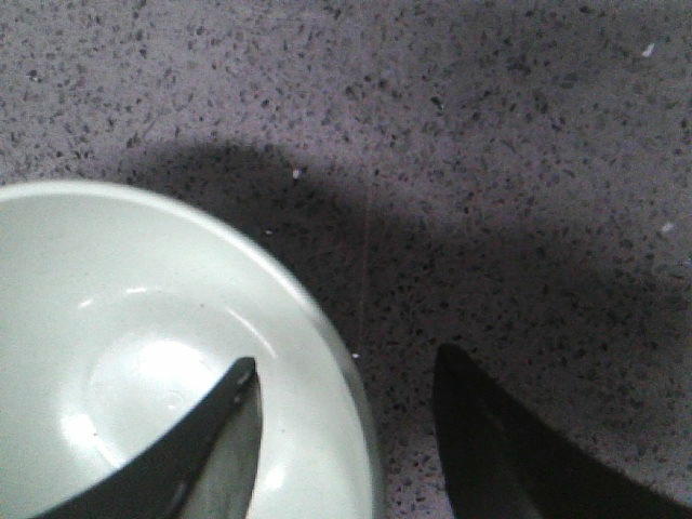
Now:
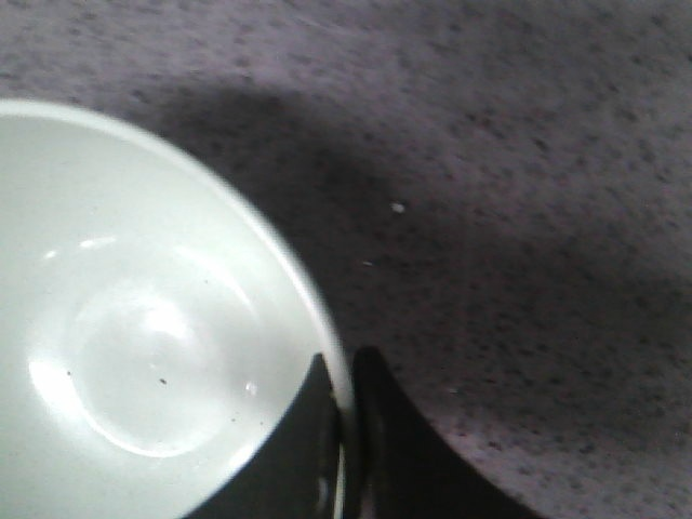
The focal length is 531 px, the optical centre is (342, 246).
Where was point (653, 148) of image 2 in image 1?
[542, 96]
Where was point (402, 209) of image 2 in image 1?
[296, 175]
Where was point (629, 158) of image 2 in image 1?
[519, 107]
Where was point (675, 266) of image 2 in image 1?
[573, 214]
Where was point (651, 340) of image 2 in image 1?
[554, 291]
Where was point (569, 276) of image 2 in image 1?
[468, 232]
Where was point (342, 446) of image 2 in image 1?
on the gripper
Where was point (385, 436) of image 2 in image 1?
on the gripper
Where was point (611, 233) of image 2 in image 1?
[506, 185]
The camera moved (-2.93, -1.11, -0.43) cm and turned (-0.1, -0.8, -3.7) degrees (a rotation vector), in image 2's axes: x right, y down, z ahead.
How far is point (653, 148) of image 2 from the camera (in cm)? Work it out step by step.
Match in image 1: (542, 96)
Lens distortion: small
Without the rotation = (542, 96) rotated by (0.1, 0.8, 3.7) degrees = (560, 108)
Parallax in x = 560 − 653 = -93 px
Pixels from centre = 560 − 342 = 218 px
Depth = (focal length × move right − pixels from centre × move ahead) / parallax = (531 × (-2.93) − 218 × (-0.43)) / (-93) = (-1555.83 − (-93.74)) / (-93) = -1462.09 / (-93) = 15.7 cm
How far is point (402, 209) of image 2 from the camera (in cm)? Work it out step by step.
Match in image 1: (296, 175)
Lens distortion: small
Without the rotation = (296, 175) rotated by (0.1, 0.8, 3.7) degrees = (308, 172)
Parallax in x = 308 − 402 = -94 px
Pixels from centre = 308 − 342 = -34 px
Depth = (focal length × move right − pixels from centre × move ahead) / parallax = (531 × (-2.93) − (-34) × (-0.43)) / (-94) = (-1555.83 − 14.62) / (-94) = -1570.45 / (-94) = 16.7 cm
